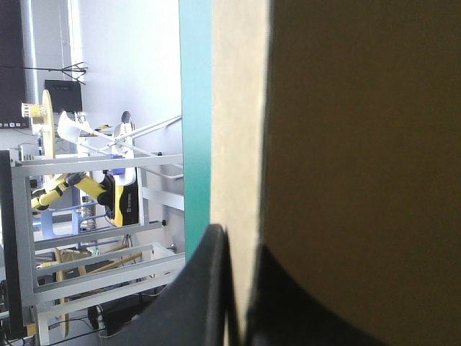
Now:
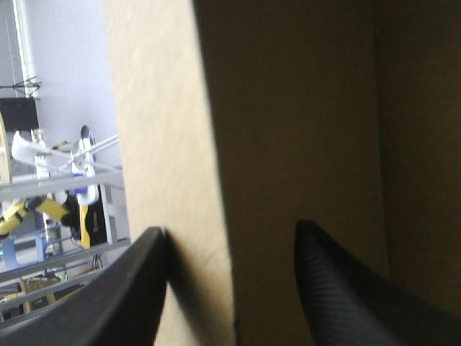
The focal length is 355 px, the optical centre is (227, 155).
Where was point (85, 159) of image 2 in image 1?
[125, 143]
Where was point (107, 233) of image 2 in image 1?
[140, 215]
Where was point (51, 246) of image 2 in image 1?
[85, 221]
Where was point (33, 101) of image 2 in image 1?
[79, 85]
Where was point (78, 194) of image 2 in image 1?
[116, 175]
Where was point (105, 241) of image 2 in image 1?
[137, 222]
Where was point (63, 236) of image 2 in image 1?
[98, 213]
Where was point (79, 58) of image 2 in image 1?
[126, 44]
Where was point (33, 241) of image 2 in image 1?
[70, 214]
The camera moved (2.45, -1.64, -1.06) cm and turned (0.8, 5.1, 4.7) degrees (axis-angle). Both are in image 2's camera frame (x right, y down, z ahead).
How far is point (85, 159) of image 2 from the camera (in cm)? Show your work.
In image 1: (125, 143)
Lens distortion: small
Without the rotation = (125, 143) rotated by (-0.8, -5.1, -4.7) degrees = (89, 158)
Disparity in x = 89 − 85 = 4 px, too small to triangulate
Depth ≈ 225.3 cm
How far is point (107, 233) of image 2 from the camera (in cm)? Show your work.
In image 1: (140, 215)
Lens distortion: small
Without the rotation = (140, 215) rotated by (-0.8, -5.1, -4.7) degrees = (111, 230)
Disparity in x = 111 − 107 = 4 px, too small to triangulate
Depth ≈ 284.4 cm
